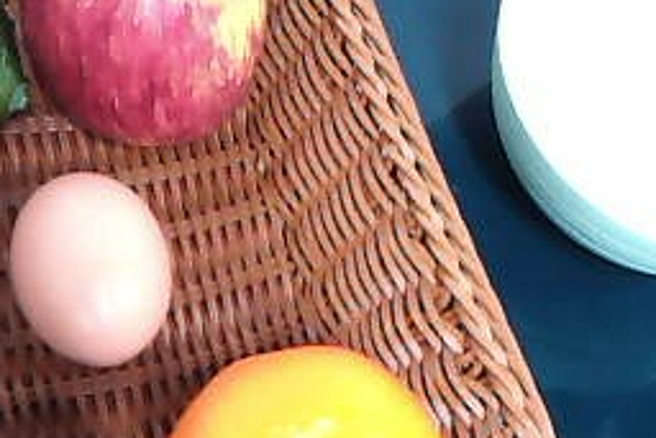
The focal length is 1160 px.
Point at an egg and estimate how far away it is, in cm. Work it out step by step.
Pixel: (90, 262)
Opposite edges: (90, 172), (90, 365)
Apparent span = 365 - 172 = 193 px
Real span ≈ 5.6 cm
Depth = focal length · real span / apparent span = 1160 · 5.6 / 193 = 33.7 cm
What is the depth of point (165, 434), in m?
0.35
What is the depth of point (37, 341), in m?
0.34
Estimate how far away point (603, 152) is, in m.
0.43
